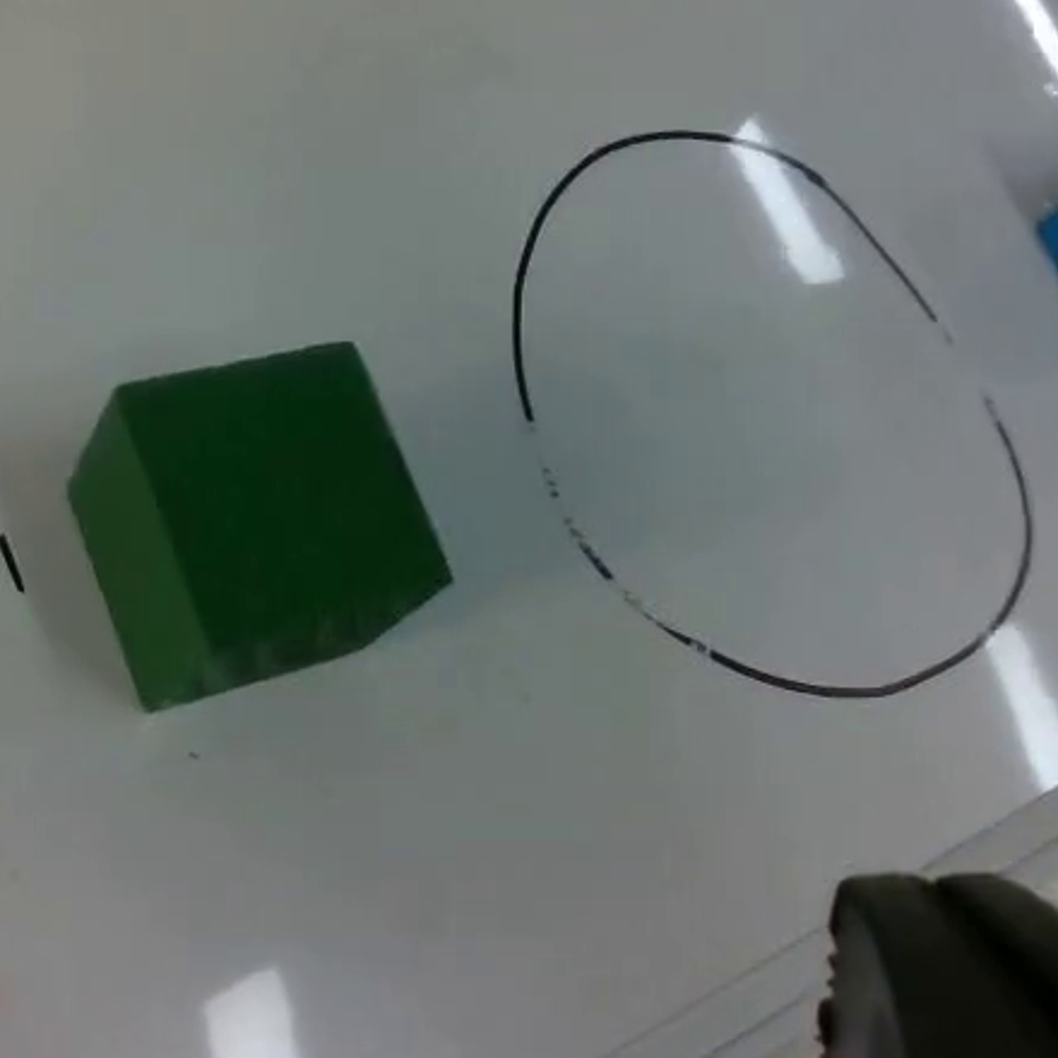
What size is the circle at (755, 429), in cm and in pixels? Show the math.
Physical span ~ 15.9 cm
Opposite edges: (586, 158), (915, 684)
Span in the image = sqrt((915 - 586)**2 + (684 - 158)**2) = 620 px
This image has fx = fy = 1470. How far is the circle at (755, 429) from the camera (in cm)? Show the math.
Depth = focal length * physical span / span in the image = 1470 * 15.9 / 620 = 37.7 cm
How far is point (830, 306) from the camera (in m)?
0.403
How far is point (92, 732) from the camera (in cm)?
29.1
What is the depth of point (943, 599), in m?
0.379
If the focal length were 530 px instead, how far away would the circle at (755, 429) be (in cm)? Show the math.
Depth = focal length * physical span / span in the image = 530 * 15.9 / 620 = 13.6 cm
